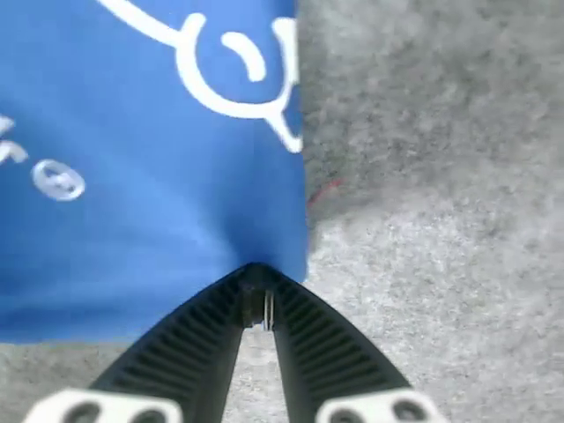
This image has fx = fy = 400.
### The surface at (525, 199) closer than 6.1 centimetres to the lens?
No

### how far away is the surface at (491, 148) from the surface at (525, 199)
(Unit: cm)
Approximately 2.2 centimetres

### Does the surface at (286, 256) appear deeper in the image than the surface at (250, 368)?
No

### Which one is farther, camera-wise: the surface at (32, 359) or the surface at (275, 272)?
The surface at (32, 359)

